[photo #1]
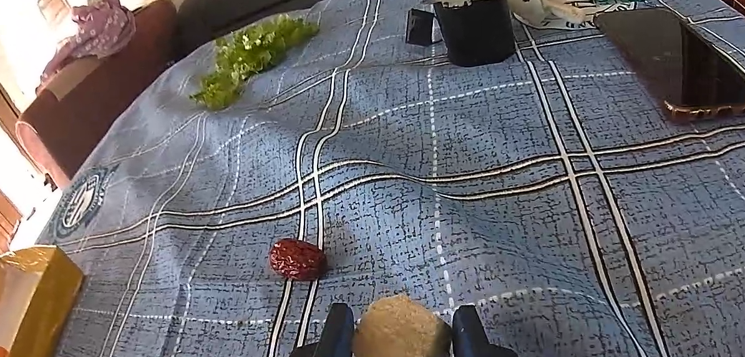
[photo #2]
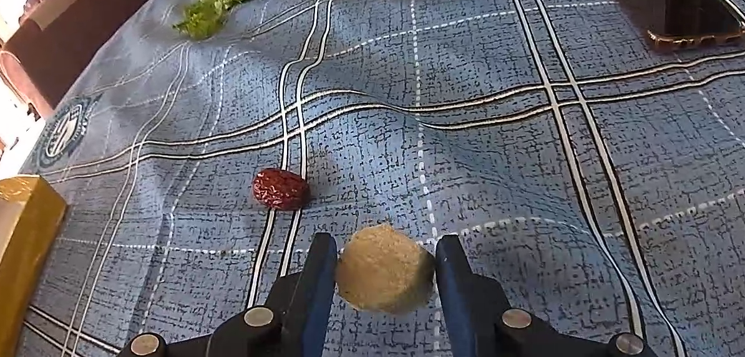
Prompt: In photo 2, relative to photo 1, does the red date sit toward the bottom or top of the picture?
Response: Top.

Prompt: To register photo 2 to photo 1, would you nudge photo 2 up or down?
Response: Down.

